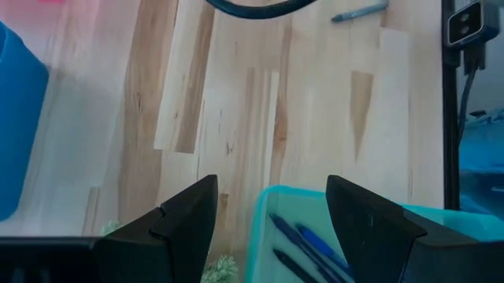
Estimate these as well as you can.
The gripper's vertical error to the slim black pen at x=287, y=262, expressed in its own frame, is 16.4cm down.
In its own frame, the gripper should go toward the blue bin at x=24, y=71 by 22.4cm left and 3.9cm up.
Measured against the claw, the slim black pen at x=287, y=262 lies right.
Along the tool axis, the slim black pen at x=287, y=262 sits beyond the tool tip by 12.3cm.
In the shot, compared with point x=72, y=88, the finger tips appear lower.
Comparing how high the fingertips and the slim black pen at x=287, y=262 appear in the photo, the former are higher.
